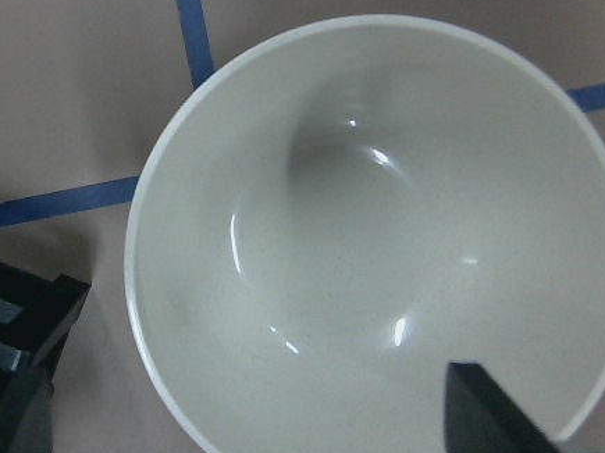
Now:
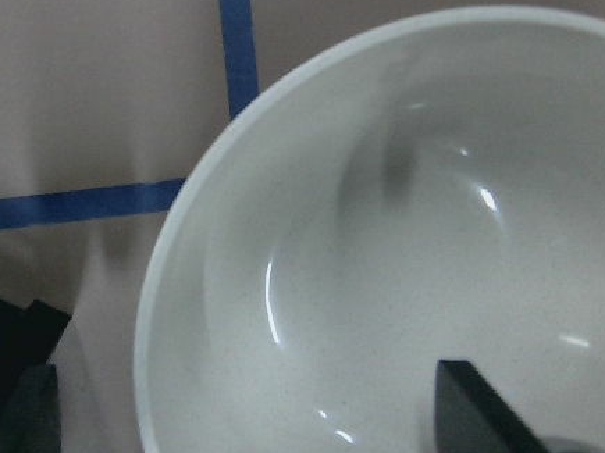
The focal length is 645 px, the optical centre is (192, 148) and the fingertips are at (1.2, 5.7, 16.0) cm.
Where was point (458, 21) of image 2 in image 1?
[346, 26]
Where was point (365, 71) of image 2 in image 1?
[285, 70]
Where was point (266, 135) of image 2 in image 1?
[214, 123]
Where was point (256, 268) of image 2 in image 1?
[225, 230]
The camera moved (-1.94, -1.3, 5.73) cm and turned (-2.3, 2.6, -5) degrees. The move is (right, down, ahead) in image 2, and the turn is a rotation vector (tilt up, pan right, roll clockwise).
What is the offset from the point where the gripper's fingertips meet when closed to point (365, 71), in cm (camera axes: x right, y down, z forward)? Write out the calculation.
In image 1: (285, 70)
Lens distortion: small
Without the rotation = (285, 70) rotated by (2.3, -2.6, 5) degrees = (263, 51)
Disparity in x = 263 − 365 = -102 px
Pixels from centre = 263 − 192 = 71 px
Depth = (focal length × move right − pixels from centre × move ahead) ÷ disparity = (645 × (-1.94) − 71 × 5.73) ÷ (-102) = (-1251.3 − 406.83) ÷ (-102) = -1658.13 ÷ (-102) = 16.3 cm
Right of the camera = (x − centre x) × depth ÷ focal length = (365 − 192) × 16.3 ÷ 645 = 4.4 cm
Down from the camera = (y − centre y) × depth ÷ focal length = (71 − 148) × 16.3 ÷ 645 = -1.9 cm
From the fingertips = (right, down, depth) − fingertips = (4.4, -1.9, 16.3) − (1.2, 5.7, 16.0) = (3.2, -7.6, 0.3) cm
Between the fingers? no
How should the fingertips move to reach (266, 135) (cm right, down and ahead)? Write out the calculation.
In image 1: (214, 123)
Lens distortion: small
Without the rotation = (214, 123) rotated by (2.3, -2.6, 5) degrees = (188, 98)
Disparity in x = 188 − 266 = -78 px
Pixels from centre = 188 − 192 = -4 px
Depth = (focal length × move right − pixels from centre × move ahead) ÷ disparity = (645 × (-1.94) − (-4) × 5.73) ÷ (-78) = (-1251.3 − (-22.92)) ÷ (-78) = -1228.38 ÷ (-78) = 15.7 cm
Right of the camera = (x − centre x) × depth ÷ focal length = (266 − 192) × 15.7 ÷ 645 = 1.8 cm
Down from the camera = (y − centre y) × depth ÷ focal length = (135 − 148) × 15.7 ÷ 645 = -0.3 cm
From the fingertips = (right, down, depth) − fingertips = (1.8, -0.3, 15.7) − (1.2, 5.7, 16.0) = (0.6, -6.0, -0.3) cm
Between the fingers? no
